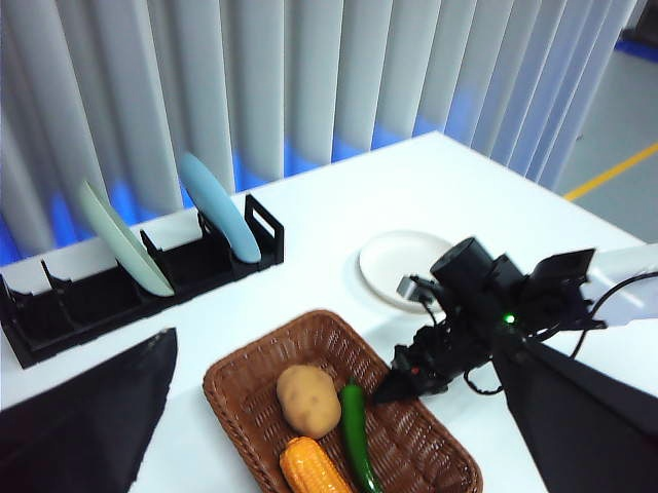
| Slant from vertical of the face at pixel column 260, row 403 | 88 deg |
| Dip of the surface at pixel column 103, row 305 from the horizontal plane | 1 deg |
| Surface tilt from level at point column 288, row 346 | 71 deg |
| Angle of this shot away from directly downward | 51 deg |
